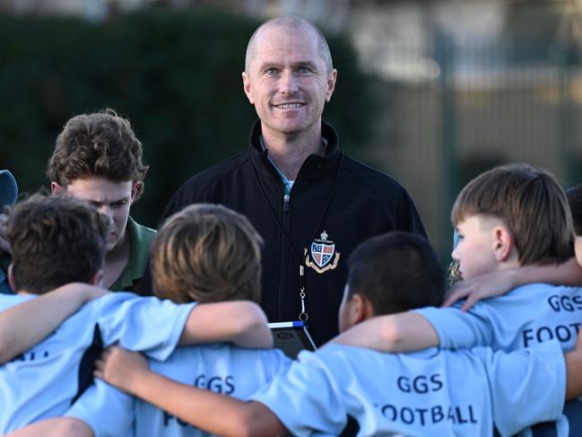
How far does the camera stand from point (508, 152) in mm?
29766

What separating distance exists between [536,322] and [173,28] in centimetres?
1675

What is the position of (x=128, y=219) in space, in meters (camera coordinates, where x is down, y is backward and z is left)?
(0.00, -8.61, 0.67)

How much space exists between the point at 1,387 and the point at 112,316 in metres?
0.36

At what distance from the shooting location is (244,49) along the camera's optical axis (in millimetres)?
23250

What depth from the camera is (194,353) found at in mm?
5887

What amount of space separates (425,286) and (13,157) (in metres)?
14.0

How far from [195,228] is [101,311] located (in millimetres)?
351

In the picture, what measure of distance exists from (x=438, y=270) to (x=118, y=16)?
17.3m

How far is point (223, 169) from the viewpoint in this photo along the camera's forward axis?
339 inches

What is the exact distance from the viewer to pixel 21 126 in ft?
65.2

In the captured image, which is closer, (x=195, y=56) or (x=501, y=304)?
(x=501, y=304)

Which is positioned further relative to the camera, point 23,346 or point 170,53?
point 170,53

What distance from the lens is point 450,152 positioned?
27.1 m

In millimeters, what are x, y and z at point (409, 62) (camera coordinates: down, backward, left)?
(-2110, -28219, -1601)

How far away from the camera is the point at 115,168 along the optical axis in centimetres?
797

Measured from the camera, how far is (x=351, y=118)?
26.4 meters

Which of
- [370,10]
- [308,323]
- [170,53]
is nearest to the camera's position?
[308,323]

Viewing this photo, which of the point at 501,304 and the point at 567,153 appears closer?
the point at 501,304

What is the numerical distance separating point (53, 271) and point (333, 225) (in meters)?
2.42

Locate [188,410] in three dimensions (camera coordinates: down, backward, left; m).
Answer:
(0.52, -5.61, 0.28)

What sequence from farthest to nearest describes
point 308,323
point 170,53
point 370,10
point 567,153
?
point 370,10 > point 567,153 > point 170,53 > point 308,323

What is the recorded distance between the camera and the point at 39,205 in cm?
606
